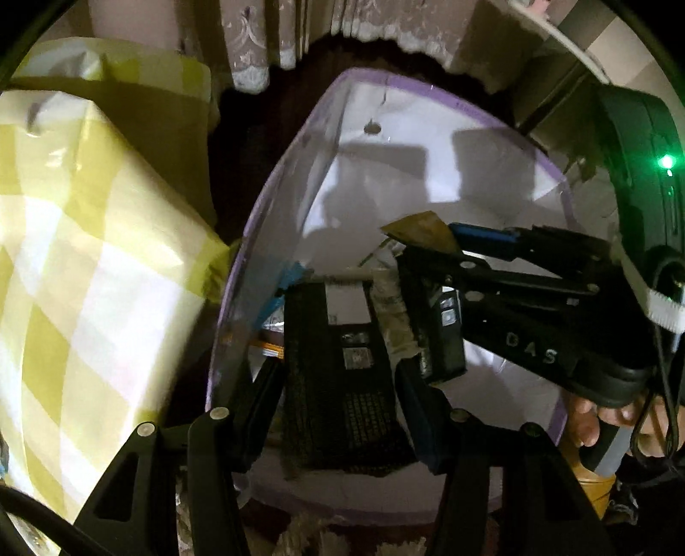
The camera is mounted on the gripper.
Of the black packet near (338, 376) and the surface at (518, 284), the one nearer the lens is the surface at (518, 284).
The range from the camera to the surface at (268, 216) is 14 cm.
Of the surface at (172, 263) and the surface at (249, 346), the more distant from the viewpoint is the surface at (249, 346).
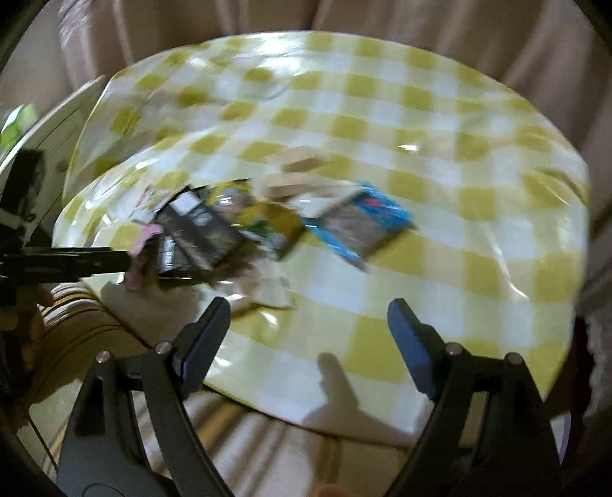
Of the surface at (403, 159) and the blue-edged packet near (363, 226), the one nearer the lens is the blue-edged packet near (363, 226).
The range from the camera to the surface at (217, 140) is 37 cm.
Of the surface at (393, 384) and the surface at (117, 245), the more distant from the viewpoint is the surface at (117, 245).
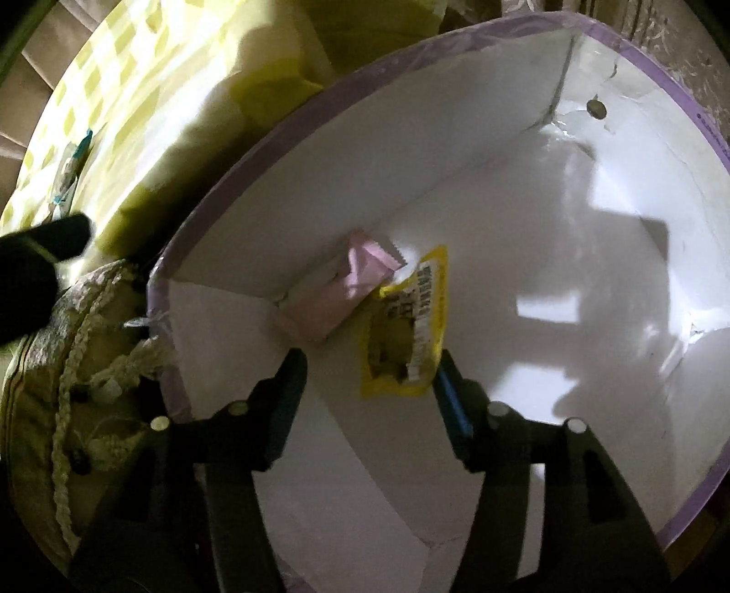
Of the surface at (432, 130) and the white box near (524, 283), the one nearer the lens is the surface at (432, 130).
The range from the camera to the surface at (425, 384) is 10 cm.
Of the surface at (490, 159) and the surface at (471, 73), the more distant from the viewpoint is the surface at (490, 159).
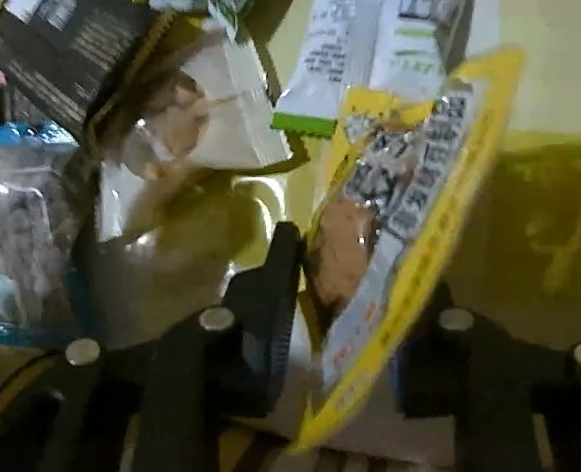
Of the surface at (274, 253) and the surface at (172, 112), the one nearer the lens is the surface at (274, 253).
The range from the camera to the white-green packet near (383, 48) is 14 cm.
